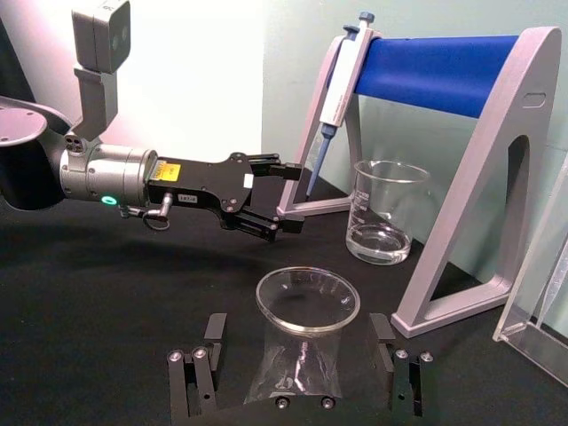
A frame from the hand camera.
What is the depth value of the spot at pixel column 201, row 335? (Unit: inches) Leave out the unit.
12.7
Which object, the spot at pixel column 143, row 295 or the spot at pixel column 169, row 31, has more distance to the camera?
spot at pixel column 169, row 31
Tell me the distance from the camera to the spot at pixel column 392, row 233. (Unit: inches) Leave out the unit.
17.5
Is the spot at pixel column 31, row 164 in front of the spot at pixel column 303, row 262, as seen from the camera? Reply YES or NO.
YES.
